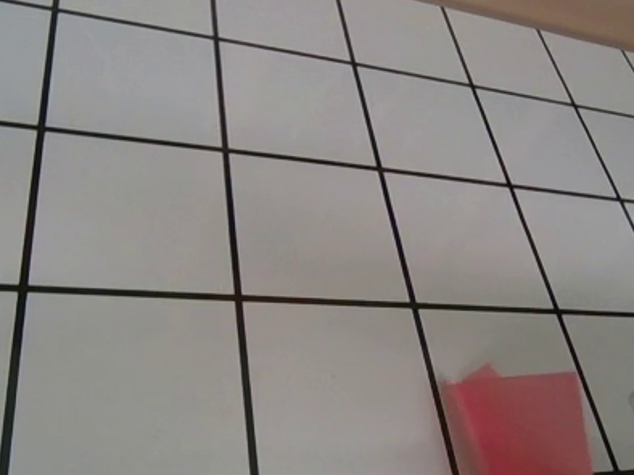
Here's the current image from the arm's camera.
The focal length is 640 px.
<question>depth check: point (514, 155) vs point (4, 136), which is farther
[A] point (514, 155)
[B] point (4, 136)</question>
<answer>A</answer>
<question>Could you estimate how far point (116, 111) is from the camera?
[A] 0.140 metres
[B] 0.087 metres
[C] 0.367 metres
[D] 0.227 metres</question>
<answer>C</answer>
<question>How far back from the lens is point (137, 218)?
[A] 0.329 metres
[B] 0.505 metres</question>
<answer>A</answer>
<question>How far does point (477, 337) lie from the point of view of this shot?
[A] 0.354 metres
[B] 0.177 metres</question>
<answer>A</answer>
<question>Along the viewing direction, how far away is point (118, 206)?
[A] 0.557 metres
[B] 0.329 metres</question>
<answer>B</answer>
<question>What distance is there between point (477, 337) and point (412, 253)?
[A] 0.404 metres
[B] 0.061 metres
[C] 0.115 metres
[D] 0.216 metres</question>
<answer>B</answer>
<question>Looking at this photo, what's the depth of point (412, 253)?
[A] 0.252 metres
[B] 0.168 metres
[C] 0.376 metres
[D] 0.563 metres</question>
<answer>C</answer>
